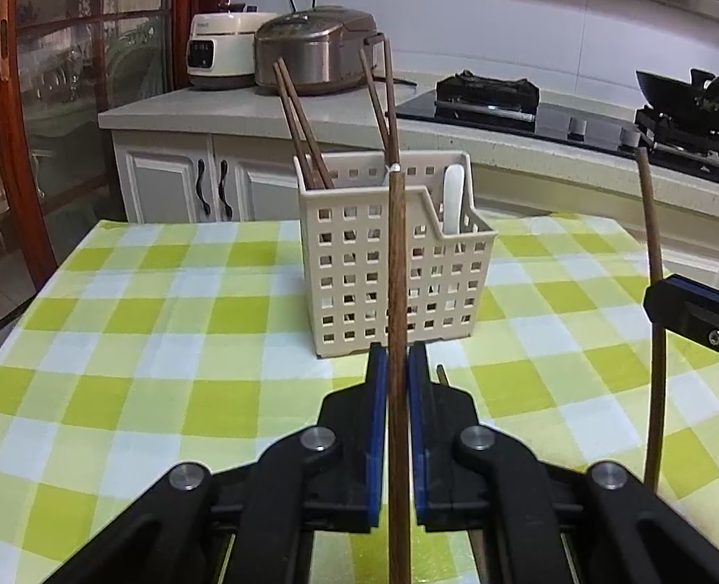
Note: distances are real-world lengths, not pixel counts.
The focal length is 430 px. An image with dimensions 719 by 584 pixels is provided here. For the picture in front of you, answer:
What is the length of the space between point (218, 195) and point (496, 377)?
0.76 m

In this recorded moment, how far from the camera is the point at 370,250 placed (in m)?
0.30

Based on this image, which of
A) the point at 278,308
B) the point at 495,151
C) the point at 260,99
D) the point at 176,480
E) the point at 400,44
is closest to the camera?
the point at 176,480

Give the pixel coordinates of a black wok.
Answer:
(697,102)

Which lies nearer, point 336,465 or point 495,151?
point 336,465

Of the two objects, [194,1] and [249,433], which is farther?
[194,1]

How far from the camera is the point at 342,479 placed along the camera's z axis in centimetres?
7.4

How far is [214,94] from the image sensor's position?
3.331 ft

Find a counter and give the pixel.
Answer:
(262,102)

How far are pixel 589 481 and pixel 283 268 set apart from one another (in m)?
0.43

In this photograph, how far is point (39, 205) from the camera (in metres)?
0.91

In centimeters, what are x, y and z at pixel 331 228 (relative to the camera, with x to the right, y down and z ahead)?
(-1.9, -4.2, 28.2)

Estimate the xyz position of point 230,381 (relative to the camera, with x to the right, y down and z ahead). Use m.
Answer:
(-0.104, 0.073, 0.328)

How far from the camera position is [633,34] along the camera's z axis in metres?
0.81

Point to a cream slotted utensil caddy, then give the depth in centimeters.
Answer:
(355,272), 30.7 centimeters

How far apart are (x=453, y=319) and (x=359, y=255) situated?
10.9 centimetres

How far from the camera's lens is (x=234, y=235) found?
0.53 m

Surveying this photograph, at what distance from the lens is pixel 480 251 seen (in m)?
0.32

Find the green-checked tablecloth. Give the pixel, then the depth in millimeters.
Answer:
[159,350], 351 millimeters

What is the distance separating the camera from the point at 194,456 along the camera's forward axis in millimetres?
267

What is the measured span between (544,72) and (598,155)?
566mm

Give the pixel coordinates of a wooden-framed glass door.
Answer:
(76,75)

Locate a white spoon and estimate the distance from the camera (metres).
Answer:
(453, 206), 0.347 metres
